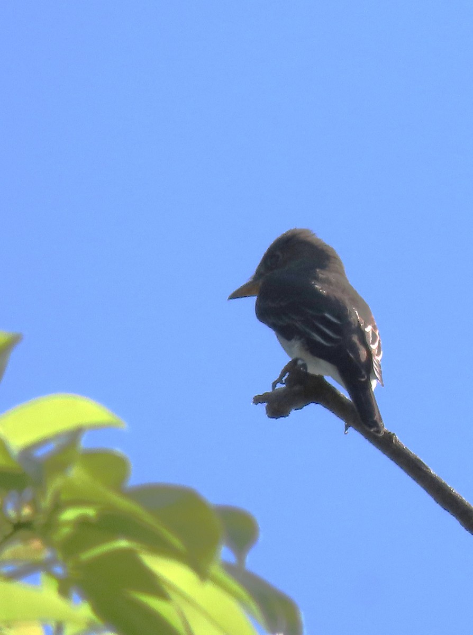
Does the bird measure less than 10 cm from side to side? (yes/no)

yes

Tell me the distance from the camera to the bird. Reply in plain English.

About 84.1 cm from the camera.

